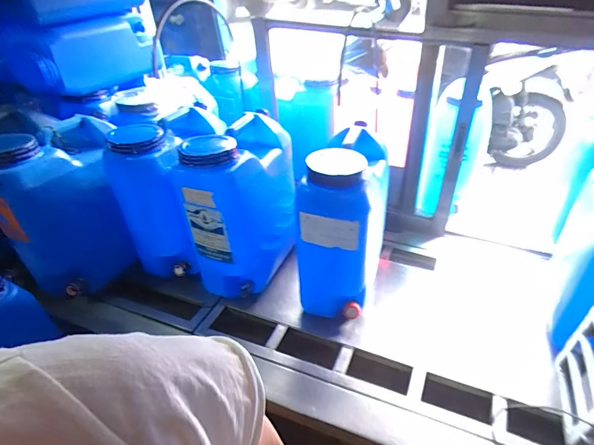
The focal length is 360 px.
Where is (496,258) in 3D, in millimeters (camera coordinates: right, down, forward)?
(627, 112, 1068)

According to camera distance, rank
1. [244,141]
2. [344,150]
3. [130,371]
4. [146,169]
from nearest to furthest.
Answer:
[130,371] → [344,150] → [146,169] → [244,141]

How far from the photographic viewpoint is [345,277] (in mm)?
852

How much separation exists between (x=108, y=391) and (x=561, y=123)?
265.5 centimetres

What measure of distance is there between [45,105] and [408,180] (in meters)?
1.071

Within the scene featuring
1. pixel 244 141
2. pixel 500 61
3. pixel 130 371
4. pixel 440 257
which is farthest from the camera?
pixel 500 61

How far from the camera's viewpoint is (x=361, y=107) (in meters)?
1.342

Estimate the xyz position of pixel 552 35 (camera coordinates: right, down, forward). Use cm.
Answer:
(64.8, -47.4, 84.8)

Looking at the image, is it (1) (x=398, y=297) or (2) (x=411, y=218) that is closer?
(1) (x=398, y=297)

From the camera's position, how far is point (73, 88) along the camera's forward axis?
3.404 ft

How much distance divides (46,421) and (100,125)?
928 mm

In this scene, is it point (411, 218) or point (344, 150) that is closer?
point (344, 150)

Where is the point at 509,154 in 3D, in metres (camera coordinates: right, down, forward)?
(1.356, -0.432, 2.168)

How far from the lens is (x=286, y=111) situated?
1.385m

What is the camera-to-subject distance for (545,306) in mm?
955

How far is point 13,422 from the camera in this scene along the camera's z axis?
159 mm

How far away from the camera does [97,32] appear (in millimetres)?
1110

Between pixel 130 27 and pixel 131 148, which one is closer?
pixel 131 148

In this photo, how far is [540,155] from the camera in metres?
2.122

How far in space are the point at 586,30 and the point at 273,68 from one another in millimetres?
955

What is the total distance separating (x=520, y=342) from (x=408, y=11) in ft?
5.981

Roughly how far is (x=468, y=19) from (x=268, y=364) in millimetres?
950

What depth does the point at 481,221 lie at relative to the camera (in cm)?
151.6
